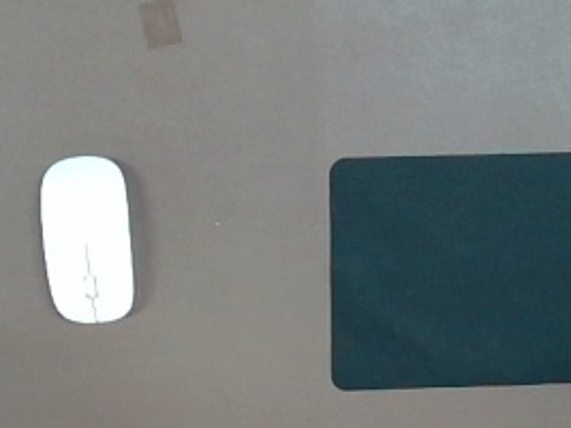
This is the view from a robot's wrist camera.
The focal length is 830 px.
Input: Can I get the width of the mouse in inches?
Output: 2.4 inches
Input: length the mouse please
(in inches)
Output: 4.5 inches
